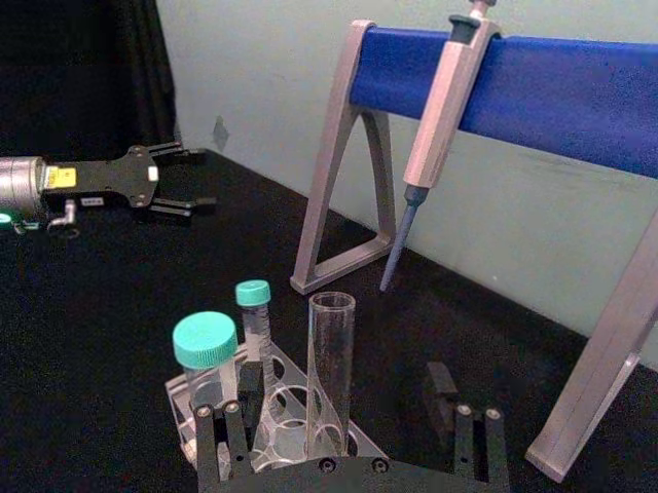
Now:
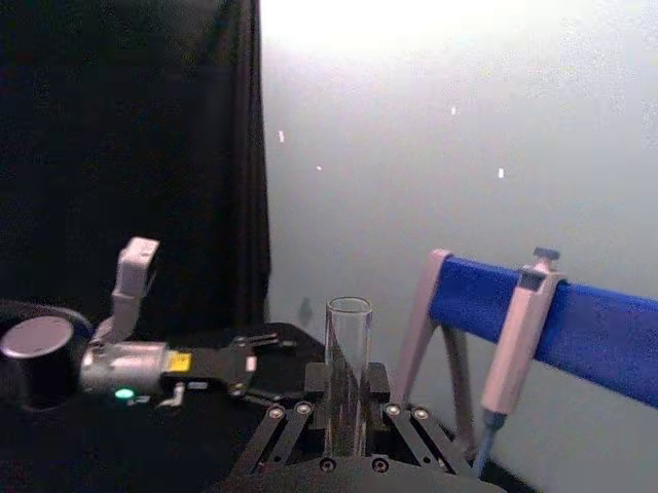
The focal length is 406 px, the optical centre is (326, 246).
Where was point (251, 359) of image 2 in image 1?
[152, 170]
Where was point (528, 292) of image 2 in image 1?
[460, 45]
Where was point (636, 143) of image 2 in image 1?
out of view
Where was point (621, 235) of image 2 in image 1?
out of view
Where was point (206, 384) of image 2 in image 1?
[102, 199]
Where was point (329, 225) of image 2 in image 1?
[233, 21]
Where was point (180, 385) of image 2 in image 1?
[70, 203]
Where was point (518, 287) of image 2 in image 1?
[449, 40]
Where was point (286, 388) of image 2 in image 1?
[199, 196]
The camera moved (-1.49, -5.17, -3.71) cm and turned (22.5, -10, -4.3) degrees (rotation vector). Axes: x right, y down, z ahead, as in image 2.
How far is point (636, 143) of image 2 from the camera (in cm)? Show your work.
In image 1: out of view, so can't triangulate
Estimated depth ≈ 36.4 cm
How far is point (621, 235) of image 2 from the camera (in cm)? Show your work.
In image 1: out of view, so can't triangulate
Estimated depth ≈ 37.9 cm
